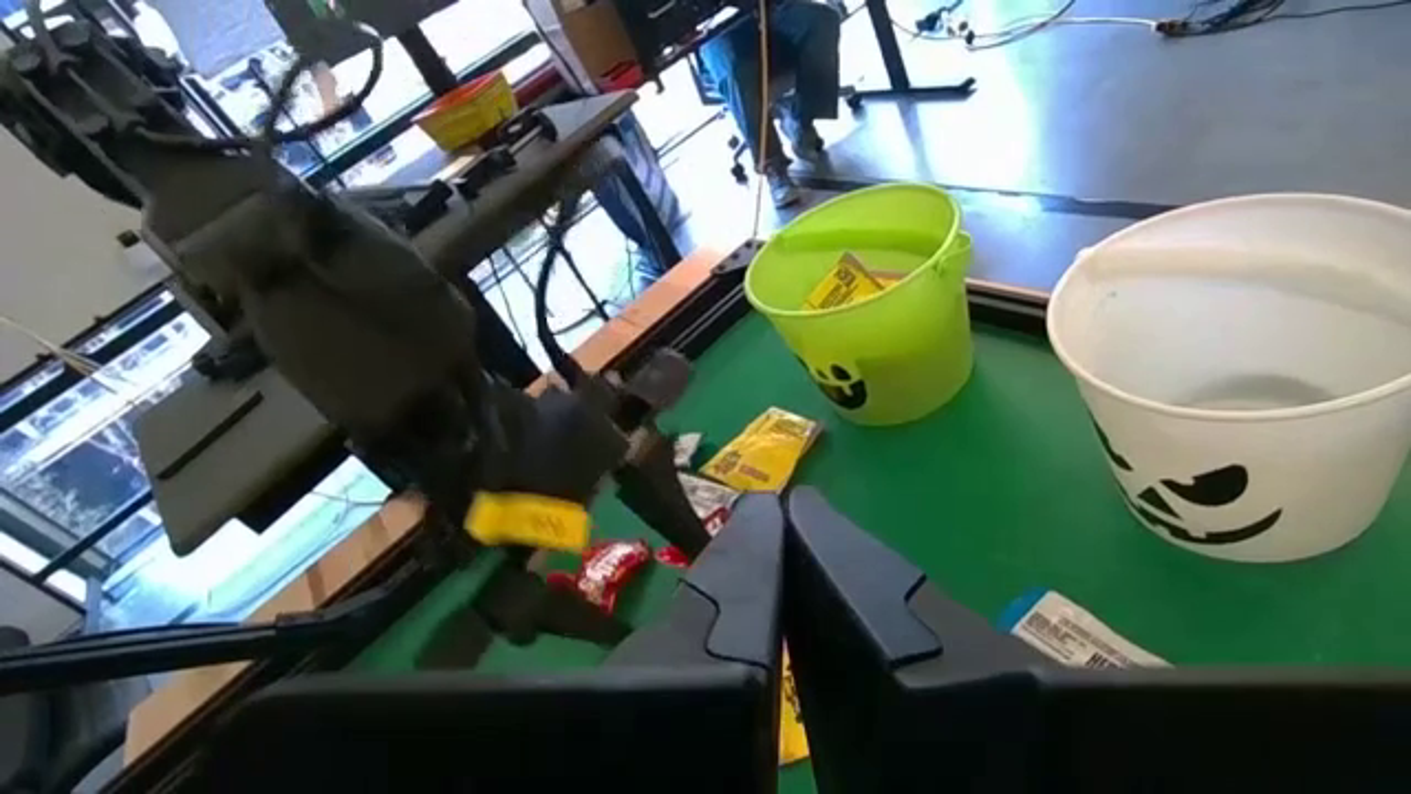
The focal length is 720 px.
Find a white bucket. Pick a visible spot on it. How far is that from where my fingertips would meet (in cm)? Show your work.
Where the fingertips would meet: pixel (790, 518), depth: about 10.9 cm
White bucket: pixel (1235, 376), depth: about 38.2 cm
Ahead = object depth - fingertip depth = 38.2 - 10.9 = 27.3 cm
Right of the fingertips: about 26.7 cm
Down from the fingertips: about -3.0 cm
Distance = sqrt(ahead^2 + right^2 + down^2) = sqrt(27.3^2 + 26.7^2 + (-3.0)^2) = 38.3 cm
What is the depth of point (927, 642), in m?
0.061
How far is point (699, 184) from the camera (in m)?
3.494
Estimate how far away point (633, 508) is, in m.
0.354
